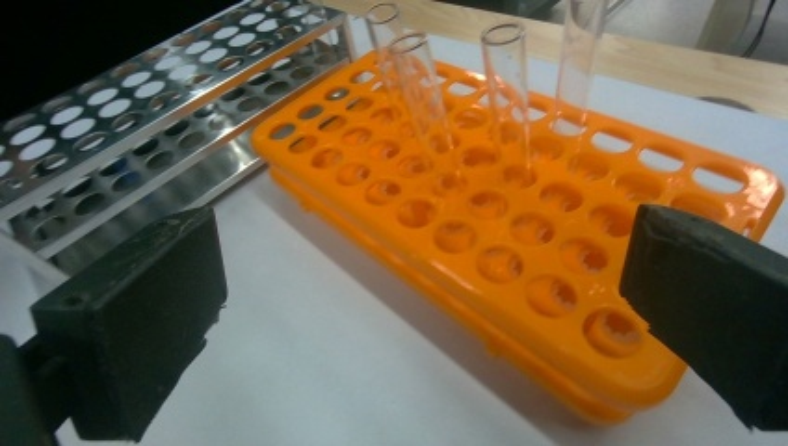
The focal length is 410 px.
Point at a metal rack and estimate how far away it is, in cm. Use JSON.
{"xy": [145, 157], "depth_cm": 25.9}
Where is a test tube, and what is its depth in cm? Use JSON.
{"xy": [584, 23], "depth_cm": 15.6}
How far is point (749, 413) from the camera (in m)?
0.063
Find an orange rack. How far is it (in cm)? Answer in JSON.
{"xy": [508, 248], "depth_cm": 16.3}
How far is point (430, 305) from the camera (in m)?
0.208
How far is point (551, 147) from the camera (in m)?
0.199
